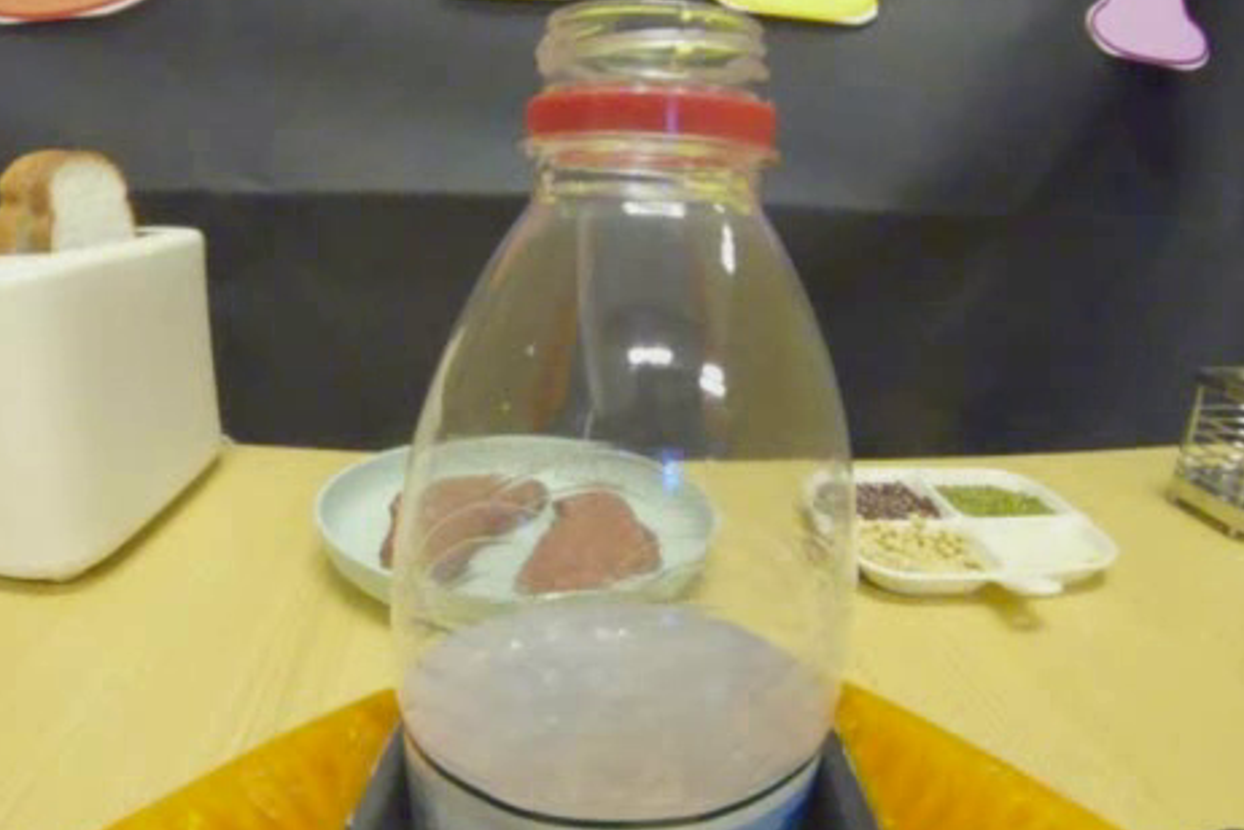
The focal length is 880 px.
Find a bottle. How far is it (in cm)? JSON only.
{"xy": [617, 548], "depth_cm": 9.3}
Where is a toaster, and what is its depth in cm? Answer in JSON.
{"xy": [30, 354], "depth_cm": 31.2}
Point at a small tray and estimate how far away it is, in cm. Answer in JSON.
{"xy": [1038, 548], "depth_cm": 41.4}
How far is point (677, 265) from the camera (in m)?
0.10
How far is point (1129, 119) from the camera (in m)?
0.69
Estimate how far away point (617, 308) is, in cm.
9.7
